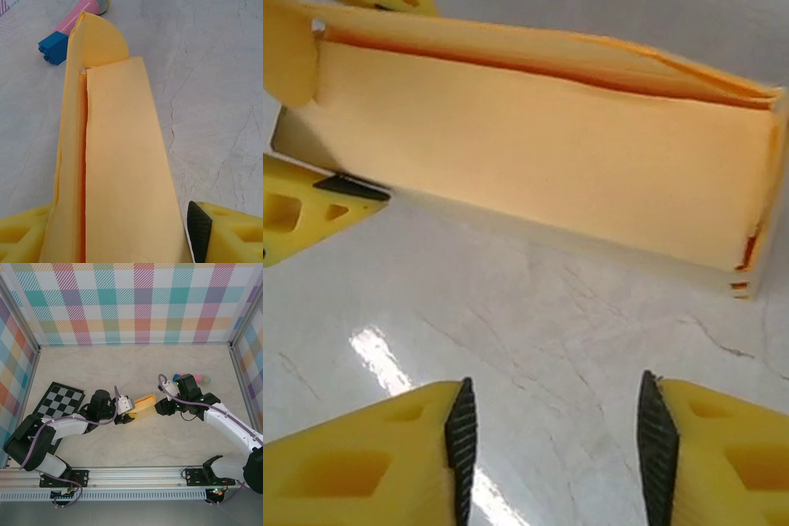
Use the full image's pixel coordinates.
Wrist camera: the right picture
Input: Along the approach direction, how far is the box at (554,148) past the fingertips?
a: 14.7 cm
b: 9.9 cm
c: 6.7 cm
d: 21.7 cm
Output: c
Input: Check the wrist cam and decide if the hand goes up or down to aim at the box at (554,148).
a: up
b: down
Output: a
